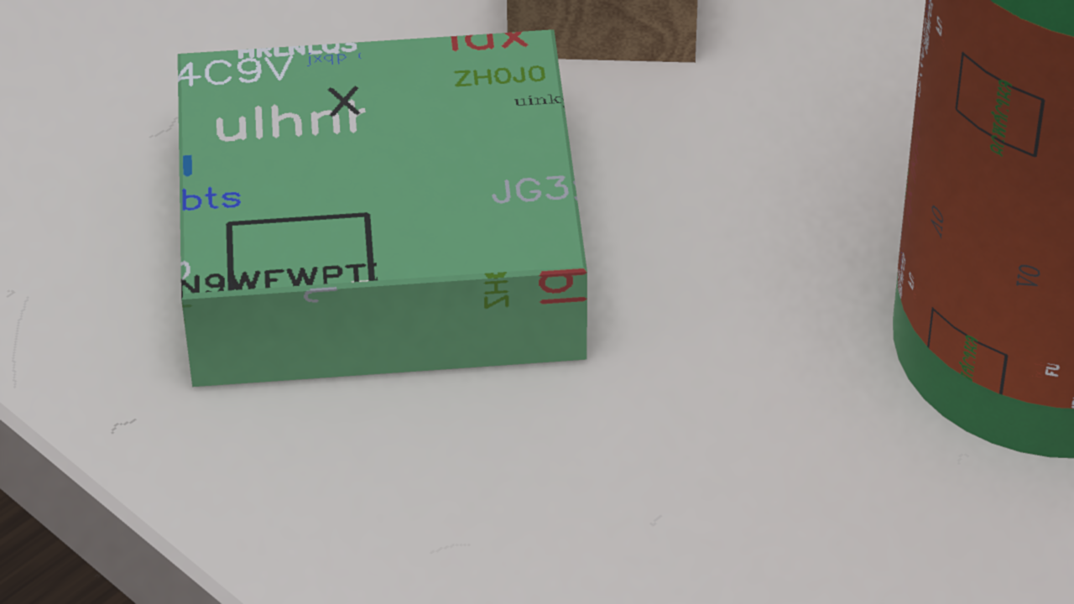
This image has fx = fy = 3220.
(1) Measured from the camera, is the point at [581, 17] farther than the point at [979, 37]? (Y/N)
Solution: Y
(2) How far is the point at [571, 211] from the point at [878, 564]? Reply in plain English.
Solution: Roughly 9.6 cm in a straight line.
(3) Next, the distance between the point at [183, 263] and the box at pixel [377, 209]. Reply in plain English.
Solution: Roughly 4.1 cm in a straight line.
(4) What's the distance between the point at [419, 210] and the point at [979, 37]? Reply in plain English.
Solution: Approximately 13.1 cm.
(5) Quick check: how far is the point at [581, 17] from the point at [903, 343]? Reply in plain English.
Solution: 11.4 cm
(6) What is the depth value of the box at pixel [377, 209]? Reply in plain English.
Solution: I'd say 65.6 cm.
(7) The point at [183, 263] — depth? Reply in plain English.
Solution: Maybe 64.6 cm.
